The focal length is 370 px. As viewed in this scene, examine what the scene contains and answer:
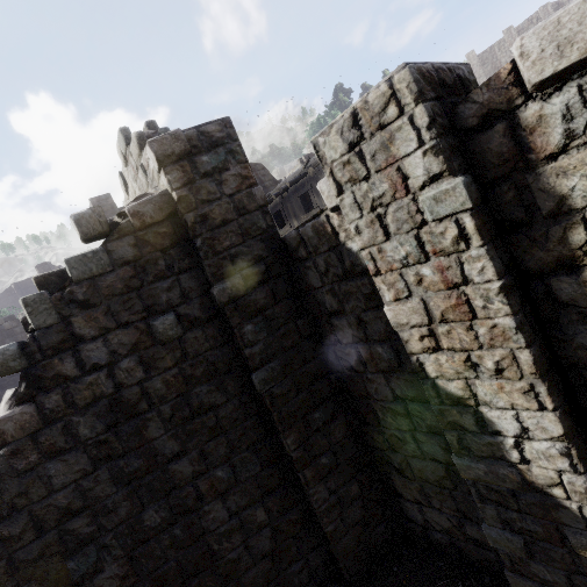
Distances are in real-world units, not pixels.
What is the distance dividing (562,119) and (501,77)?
1.91ft

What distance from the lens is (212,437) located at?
553 cm

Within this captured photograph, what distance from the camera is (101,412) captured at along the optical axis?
16.4ft

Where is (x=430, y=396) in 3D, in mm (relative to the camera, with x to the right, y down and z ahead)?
(1594, 1212, 4332)

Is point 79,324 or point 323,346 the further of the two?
point 323,346

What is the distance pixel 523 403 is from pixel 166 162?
17.2 feet

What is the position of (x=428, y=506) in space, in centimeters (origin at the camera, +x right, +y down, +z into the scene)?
(209, 331, 569)

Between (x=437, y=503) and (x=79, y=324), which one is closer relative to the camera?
(x=79, y=324)

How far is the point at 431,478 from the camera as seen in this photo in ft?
17.7

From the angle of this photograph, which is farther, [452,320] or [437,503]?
[437,503]

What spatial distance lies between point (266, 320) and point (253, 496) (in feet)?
9.14

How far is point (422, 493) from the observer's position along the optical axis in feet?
18.6

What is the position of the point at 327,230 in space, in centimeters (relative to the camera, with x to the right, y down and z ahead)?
(45, -84, 506)

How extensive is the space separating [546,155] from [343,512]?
222 inches

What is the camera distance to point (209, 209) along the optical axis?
5521 millimetres

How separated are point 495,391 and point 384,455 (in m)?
2.86

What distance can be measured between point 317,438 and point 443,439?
6.26ft

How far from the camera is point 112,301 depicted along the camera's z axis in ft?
17.0

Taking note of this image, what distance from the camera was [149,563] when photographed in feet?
16.4

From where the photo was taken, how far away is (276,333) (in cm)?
577

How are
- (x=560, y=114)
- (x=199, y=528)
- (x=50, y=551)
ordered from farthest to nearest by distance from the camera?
(x=199, y=528) > (x=50, y=551) > (x=560, y=114)

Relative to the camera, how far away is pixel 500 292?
334 cm

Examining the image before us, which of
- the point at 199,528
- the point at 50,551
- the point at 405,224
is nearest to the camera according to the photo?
the point at 405,224
